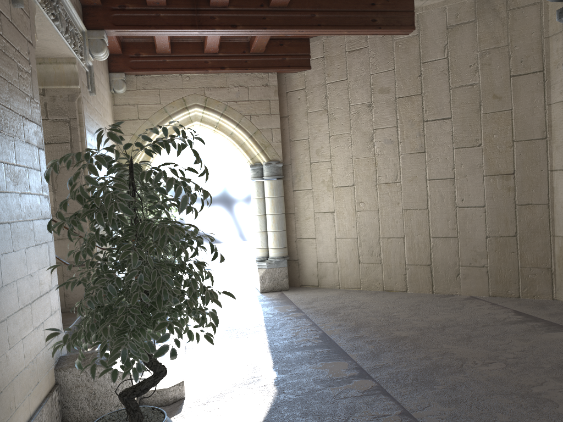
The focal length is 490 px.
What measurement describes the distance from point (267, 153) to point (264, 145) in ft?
0.34

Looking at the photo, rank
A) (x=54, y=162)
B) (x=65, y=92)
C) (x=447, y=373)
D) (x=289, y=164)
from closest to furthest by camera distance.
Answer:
(x=54, y=162) → (x=447, y=373) → (x=65, y=92) → (x=289, y=164)

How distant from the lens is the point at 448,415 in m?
2.69

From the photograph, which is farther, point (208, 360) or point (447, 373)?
point (208, 360)

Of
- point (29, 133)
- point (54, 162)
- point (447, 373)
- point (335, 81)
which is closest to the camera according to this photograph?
point (54, 162)

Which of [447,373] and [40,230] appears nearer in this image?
[40,230]

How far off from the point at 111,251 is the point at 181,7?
348 centimetres

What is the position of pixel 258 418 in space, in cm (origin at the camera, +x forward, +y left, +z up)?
(281, 13, -107)

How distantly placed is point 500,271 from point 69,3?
4894mm

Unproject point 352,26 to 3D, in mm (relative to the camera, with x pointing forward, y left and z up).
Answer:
(4994, -724, 2130)

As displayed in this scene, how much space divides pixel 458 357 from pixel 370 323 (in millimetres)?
1175

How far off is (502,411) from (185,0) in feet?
14.2

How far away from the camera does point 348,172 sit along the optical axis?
6.29 meters

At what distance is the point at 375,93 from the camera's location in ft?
19.6

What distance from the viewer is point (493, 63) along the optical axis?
5.23 meters

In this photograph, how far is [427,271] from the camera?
19.2ft

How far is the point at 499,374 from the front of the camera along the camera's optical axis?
3223 mm

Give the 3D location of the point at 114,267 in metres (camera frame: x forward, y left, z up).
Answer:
(2.08, 0.71, -0.15)

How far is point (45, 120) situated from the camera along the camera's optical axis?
410cm

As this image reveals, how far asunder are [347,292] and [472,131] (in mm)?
2439

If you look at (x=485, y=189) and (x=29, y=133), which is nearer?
(x=29, y=133)

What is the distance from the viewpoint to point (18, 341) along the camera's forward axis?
87.6 inches

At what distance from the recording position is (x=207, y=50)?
19.8 feet
